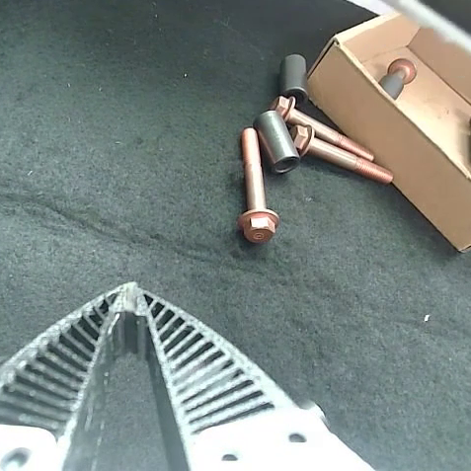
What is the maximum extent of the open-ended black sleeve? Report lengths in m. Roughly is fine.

0.04

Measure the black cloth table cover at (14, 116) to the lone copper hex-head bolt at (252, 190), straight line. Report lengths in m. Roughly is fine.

0.13

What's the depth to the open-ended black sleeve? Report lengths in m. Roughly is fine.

0.25

